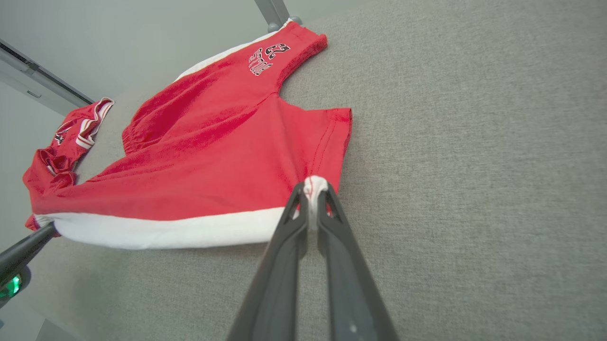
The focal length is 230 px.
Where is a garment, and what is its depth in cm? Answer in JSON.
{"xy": [213, 152], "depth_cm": 25.0}
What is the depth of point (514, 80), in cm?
17.9
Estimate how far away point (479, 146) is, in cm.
16.7
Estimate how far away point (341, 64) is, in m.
0.265
